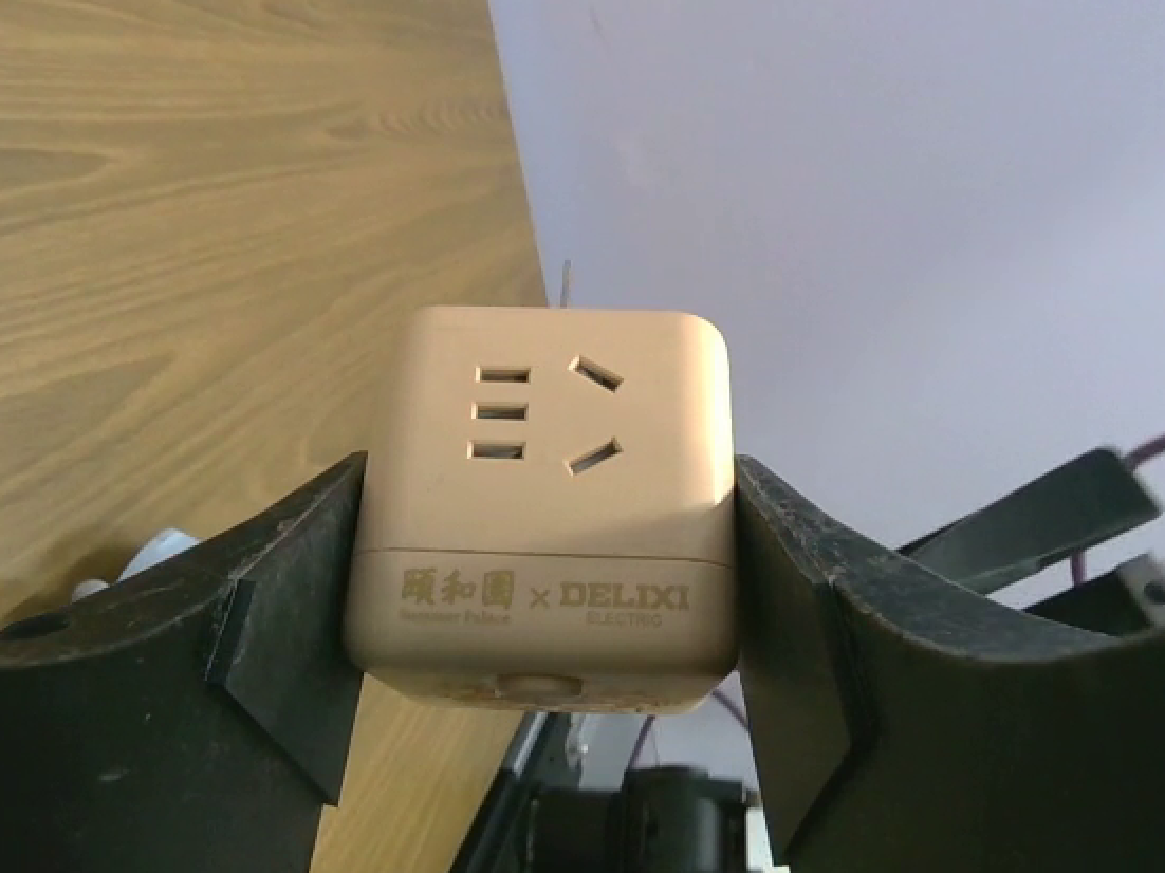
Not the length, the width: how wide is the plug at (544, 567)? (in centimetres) roughly 5.5 centimeters
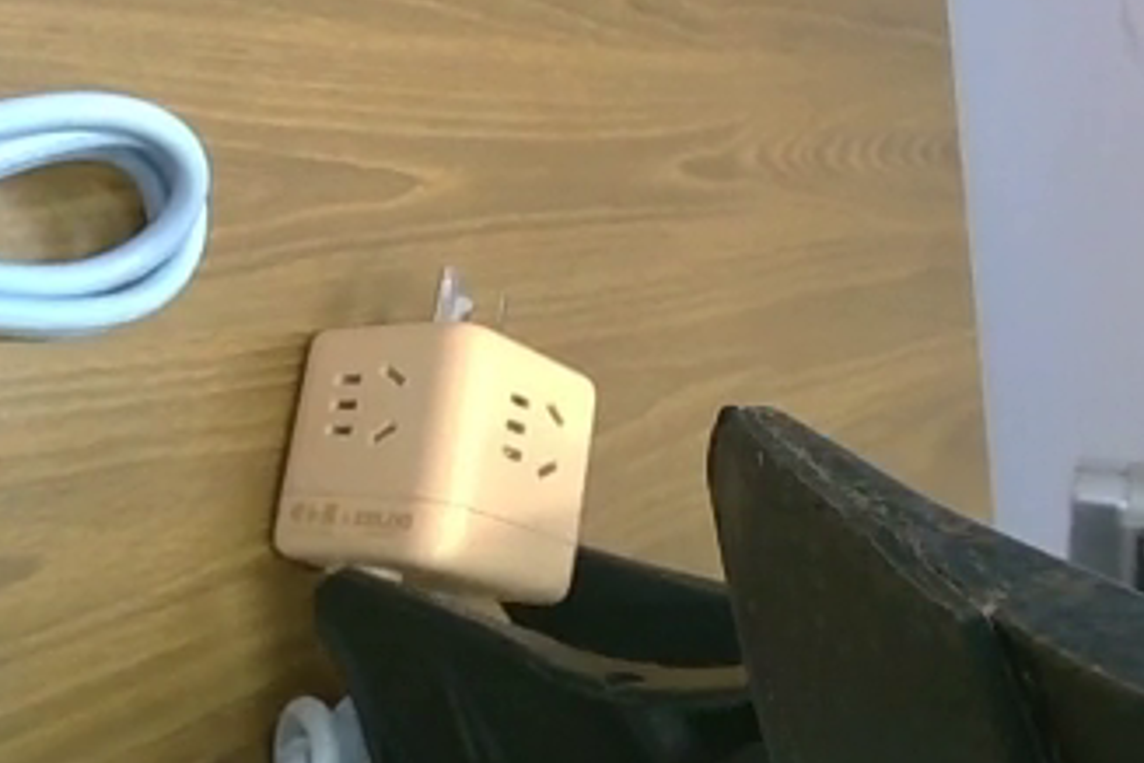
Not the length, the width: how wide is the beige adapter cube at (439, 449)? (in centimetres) roughly 7.3 centimeters
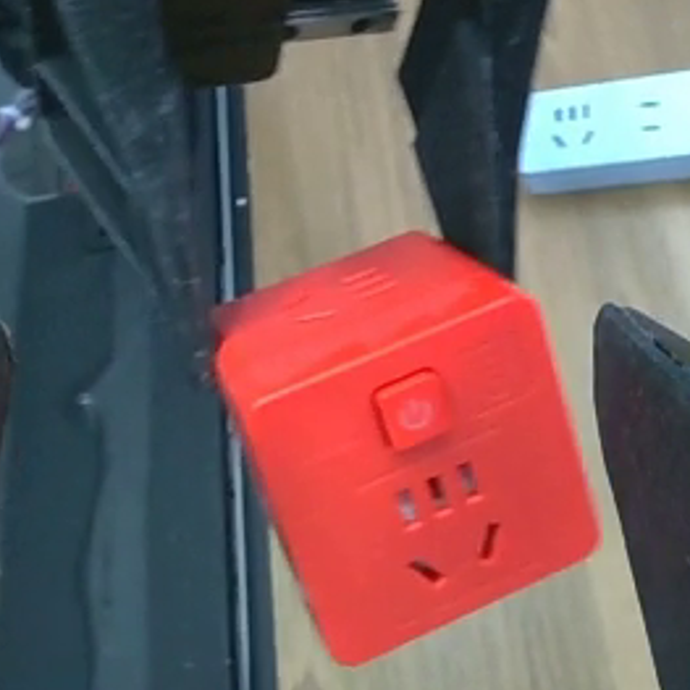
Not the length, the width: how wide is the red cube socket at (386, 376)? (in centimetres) roughly 5.9 centimeters
